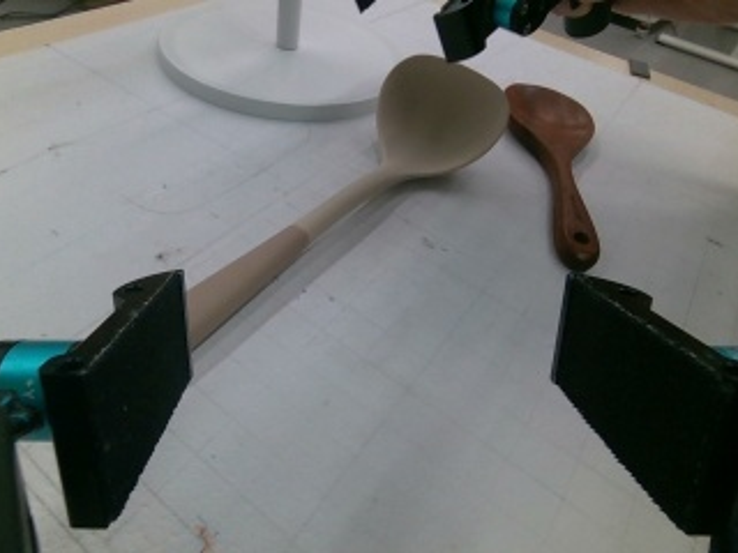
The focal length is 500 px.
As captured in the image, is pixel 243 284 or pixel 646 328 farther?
pixel 243 284

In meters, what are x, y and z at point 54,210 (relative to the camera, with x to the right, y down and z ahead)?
(-0.169, -0.035, 0.253)

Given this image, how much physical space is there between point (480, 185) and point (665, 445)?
0.923ft

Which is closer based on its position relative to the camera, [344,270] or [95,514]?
[95,514]

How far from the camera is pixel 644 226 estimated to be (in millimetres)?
346

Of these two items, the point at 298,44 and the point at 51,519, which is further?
the point at 298,44

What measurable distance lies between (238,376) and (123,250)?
9.6cm

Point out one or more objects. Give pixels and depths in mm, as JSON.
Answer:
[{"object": "pale spoon", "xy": [439, 109], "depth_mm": 334}, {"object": "dark spoon", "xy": [556, 139], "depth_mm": 378}]

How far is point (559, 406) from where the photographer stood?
232mm

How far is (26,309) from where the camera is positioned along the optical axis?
0.209m

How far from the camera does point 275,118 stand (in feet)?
1.158

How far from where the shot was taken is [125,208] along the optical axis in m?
0.264

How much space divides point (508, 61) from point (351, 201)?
31.4cm

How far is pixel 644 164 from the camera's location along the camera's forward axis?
40.6cm

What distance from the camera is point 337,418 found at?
0.206 meters

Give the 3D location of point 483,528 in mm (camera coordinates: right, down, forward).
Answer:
(42, 93, 188)

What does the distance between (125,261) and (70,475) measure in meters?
0.193

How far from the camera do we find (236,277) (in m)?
0.227
